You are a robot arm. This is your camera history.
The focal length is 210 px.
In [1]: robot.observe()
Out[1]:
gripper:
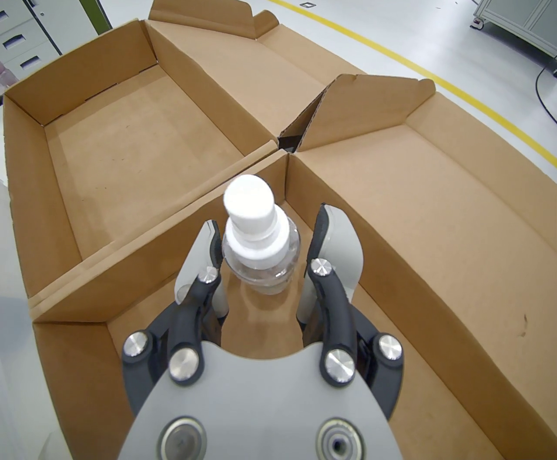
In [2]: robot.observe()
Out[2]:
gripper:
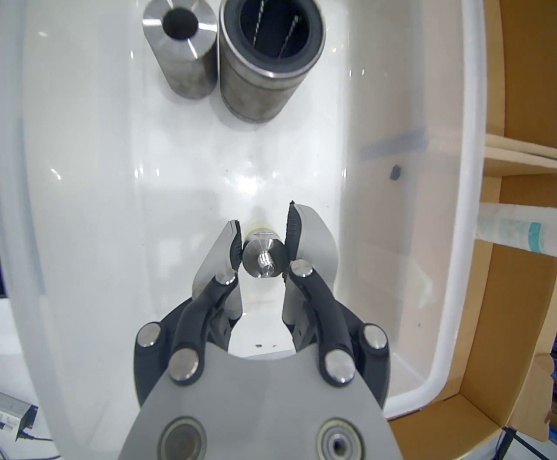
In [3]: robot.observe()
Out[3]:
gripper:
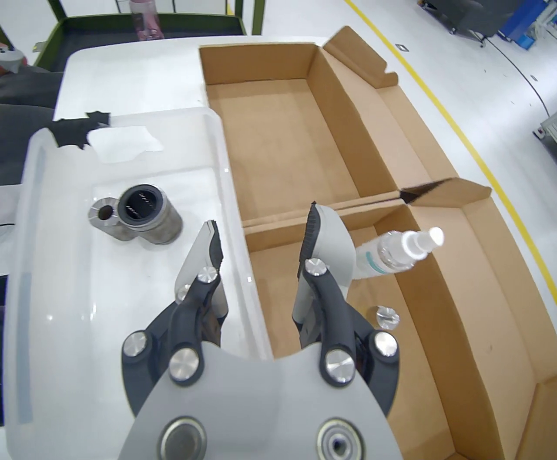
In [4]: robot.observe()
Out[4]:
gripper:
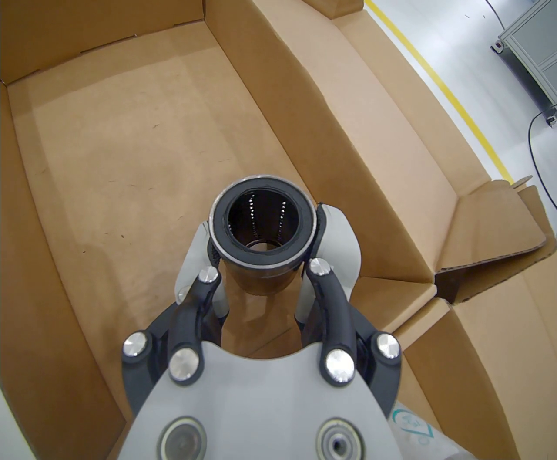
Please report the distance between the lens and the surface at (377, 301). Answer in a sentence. Judging by eye, the surface at (377, 301) is 5.0 in from the camera.
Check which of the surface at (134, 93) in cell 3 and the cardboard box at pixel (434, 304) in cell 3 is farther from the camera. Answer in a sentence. Comparing how far the surface at (134, 93) in cell 3 and the cardboard box at pixel (434, 304) in cell 3 are from the camera, the farther is the surface at (134, 93) in cell 3.
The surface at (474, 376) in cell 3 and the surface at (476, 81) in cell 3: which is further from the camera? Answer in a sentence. Between the surface at (476, 81) in cell 3 and the surface at (474, 376) in cell 3, the one that lies farther from the camera is the surface at (476, 81) in cell 3.
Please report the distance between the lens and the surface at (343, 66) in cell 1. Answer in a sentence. Seen from the camera, the surface at (343, 66) in cell 1 lies at a depth of 13.0 in.
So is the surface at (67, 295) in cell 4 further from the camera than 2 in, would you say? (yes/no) yes
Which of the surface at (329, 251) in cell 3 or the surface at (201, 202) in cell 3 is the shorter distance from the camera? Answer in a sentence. In the depth comparison of the surface at (329, 251) in cell 3 and the surface at (201, 202) in cell 3, the closer one is the surface at (329, 251) in cell 3.
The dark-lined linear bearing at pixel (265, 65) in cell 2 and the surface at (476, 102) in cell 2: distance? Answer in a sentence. A string stretched from the dark-lined linear bearing at pixel (265, 65) in cell 2 to the surface at (476, 102) in cell 2 would measure 4.0 in.
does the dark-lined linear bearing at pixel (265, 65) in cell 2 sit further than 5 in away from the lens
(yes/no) no
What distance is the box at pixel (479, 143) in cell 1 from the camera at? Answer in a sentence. In camera coordinates, the box at pixel (479, 143) in cell 1 has a depth of 9.0 in.
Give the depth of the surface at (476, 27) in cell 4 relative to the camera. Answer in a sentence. Seen from the camera, the surface at (476, 27) in cell 4 lies at a depth of 65.8 in.
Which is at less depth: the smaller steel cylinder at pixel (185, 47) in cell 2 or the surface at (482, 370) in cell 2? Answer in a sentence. Looking at the smaller steel cylinder at pixel (185, 47) in cell 2 and the surface at (482, 370) in cell 2, what sits nearer the lens is the smaller steel cylinder at pixel (185, 47) in cell 2.
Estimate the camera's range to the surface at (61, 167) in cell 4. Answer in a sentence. The surface at (61, 167) in cell 4 sits 6.2 in from the camera.
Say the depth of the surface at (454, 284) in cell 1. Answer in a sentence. The surface at (454, 284) in cell 1 lies at roughly 4.7 in from the camera.
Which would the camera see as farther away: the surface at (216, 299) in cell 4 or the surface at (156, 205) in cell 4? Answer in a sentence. Between the surface at (216, 299) in cell 4 and the surface at (156, 205) in cell 4, the object deeper in the scene is the surface at (156, 205) in cell 4.
